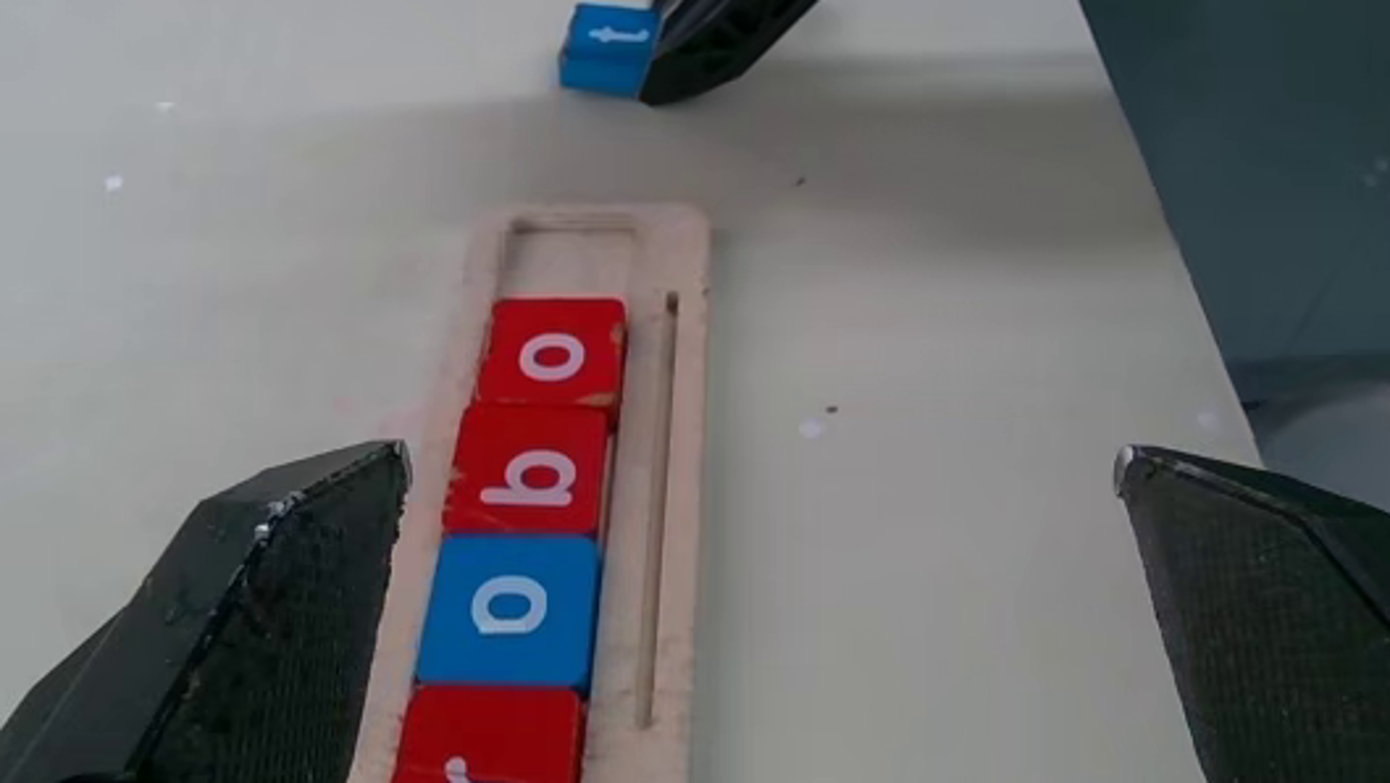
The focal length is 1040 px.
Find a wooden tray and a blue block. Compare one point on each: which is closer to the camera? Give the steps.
Wooden tray: at (645, 253), depth ≈ 25.3 cm
Blue block: at (516, 600), depth ≈ 19.2 cm
Compare the depths: 19.2 < 25.3
Answer: blue block
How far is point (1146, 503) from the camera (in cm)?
9.7
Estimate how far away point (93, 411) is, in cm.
22.6
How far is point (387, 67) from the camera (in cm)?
30.4
